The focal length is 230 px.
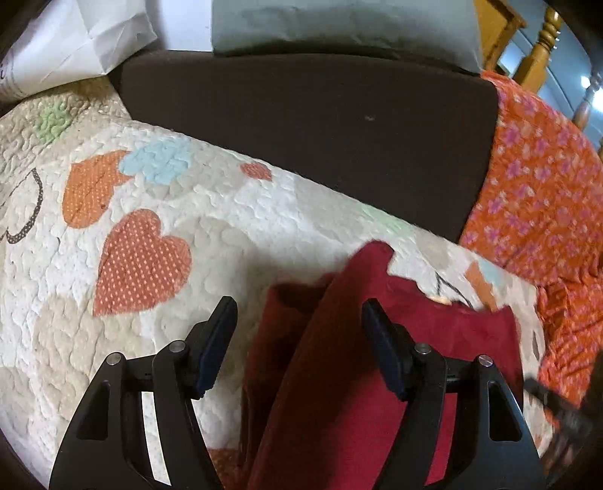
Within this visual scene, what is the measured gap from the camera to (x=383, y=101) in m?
0.220

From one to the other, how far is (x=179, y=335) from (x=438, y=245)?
35.4 centimetres

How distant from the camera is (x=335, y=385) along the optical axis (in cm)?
10.6

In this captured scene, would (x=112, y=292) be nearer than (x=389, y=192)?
Yes

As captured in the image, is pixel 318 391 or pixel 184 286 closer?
pixel 318 391

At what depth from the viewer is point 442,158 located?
0.249 m

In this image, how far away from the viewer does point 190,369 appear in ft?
0.215

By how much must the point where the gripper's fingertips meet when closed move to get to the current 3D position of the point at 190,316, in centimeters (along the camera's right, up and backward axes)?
(-7.9, -1.7, -2.1)

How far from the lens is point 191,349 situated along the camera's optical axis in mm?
73

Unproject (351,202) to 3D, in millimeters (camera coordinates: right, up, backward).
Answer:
(69, 57, -293)

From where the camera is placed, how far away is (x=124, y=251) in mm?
152

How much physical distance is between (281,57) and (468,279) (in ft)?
1.335

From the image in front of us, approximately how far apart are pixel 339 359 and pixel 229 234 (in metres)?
0.137

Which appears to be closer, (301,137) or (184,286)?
(184,286)

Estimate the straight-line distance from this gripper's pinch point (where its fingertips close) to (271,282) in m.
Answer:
0.062

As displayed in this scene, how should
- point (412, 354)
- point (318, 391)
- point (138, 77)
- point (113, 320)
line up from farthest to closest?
1. point (138, 77)
2. point (113, 320)
3. point (318, 391)
4. point (412, 354)

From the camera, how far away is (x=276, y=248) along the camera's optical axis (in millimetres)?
207

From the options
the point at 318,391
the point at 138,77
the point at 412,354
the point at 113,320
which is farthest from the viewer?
the point at 138,77

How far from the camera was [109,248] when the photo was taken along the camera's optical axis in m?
0.147

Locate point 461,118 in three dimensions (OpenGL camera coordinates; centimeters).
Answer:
(20.1, 15.8, -20.1)

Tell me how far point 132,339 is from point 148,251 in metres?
0.072

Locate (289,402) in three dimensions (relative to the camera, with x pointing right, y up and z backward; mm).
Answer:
(-5, -79, -98)

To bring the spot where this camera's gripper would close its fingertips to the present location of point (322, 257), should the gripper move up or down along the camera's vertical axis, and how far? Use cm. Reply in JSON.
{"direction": "up", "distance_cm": 2.5}

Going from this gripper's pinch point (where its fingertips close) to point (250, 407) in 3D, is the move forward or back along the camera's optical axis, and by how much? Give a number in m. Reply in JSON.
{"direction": "back", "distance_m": 0.027}

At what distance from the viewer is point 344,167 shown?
28.6 cm

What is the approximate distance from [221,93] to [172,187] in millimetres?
144

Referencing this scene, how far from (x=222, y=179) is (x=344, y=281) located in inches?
6.69
